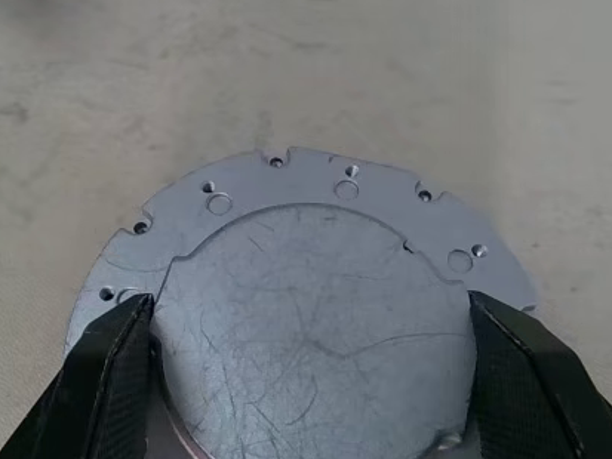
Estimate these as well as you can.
distance from pixel (113, 273) to the lid at (316, 354) is roughly 4 cm
Looking through the camera, the lid at (316, 354) is about 10 cm away.
In this photo, of pixel (107, 58) and pixel (2, 342), the one closer to the camera is pixel (2, 342).
The camera depth at pixel (602, 173) is 16 cm.
From the lens, pixel (128, 172) is about 15 cm away.
